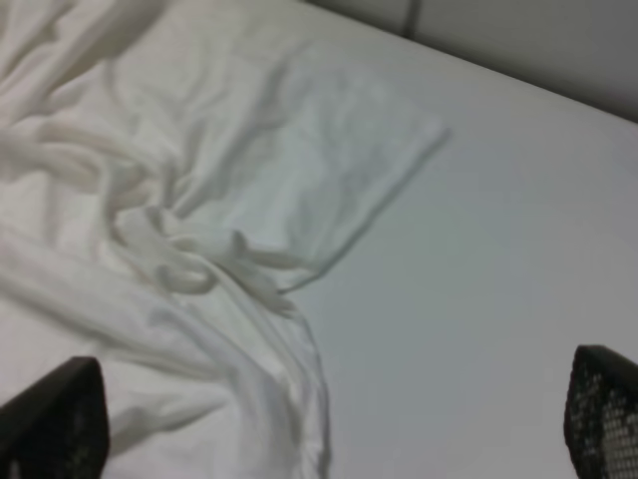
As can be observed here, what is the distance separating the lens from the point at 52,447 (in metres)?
0.096

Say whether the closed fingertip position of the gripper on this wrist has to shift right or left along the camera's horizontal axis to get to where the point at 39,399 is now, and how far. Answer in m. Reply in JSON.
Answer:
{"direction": "left", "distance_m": 0.049}

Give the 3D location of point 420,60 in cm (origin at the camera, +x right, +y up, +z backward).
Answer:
(9.4, 16.5, -54.8)

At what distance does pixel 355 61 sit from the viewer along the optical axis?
1.766 ft

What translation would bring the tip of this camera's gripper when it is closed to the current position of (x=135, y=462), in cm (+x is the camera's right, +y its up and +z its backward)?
(-10.6, -9.2, -21.9)

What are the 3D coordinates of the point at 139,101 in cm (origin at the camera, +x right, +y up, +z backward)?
(-14.6, 11.6, -49.8)

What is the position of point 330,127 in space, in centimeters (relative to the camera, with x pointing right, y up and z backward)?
(1.1, 9.6, -49.8)

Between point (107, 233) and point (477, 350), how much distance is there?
10.42 inches

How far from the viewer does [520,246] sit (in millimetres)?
446

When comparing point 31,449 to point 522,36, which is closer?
point 31,449

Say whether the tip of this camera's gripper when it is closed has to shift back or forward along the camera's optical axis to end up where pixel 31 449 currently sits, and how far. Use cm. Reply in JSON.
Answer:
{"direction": "back", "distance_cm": 3.0}

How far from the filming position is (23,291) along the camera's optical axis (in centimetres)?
40.9

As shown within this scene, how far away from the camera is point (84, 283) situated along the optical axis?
39.8cm

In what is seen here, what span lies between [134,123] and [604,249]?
375 mm

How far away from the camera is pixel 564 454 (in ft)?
1.244

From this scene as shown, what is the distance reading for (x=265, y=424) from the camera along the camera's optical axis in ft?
1.142

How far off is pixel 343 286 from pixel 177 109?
0.204m

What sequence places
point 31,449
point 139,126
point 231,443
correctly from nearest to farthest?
point 31,449, point 231,443, point 139,126

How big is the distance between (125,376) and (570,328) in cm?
29.4

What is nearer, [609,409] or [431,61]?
[609,409]

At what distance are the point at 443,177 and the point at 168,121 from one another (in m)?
0.223

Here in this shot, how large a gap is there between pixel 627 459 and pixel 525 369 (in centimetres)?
31.4

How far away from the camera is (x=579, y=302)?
426 millimetres

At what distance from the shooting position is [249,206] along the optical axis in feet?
1.463

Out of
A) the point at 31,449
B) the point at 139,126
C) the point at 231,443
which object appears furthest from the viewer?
the point at 139,126

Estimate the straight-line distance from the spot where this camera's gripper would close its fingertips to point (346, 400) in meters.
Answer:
0.277

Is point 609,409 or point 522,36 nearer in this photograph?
point 609,409
